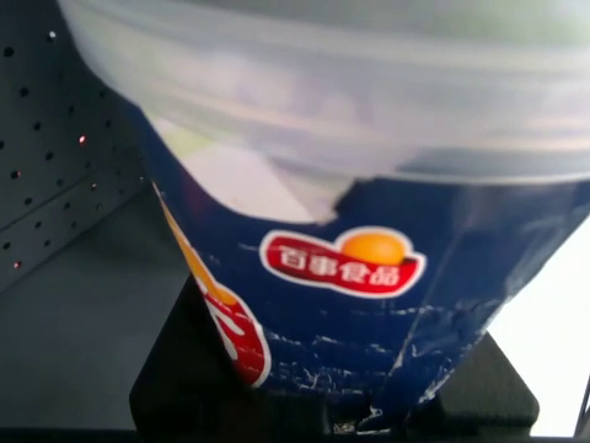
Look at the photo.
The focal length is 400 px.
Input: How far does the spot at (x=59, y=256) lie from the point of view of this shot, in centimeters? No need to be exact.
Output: About 31 centimeters.
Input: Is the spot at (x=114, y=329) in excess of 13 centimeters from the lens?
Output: Yep.
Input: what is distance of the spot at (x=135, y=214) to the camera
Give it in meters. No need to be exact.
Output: About 0.36 meters.
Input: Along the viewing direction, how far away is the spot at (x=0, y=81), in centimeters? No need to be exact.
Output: About 21 centimeters.
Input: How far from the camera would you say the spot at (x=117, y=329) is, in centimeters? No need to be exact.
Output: About 29 centimeters.
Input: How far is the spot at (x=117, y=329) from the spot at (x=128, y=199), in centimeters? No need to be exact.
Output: About 12 centimeters.
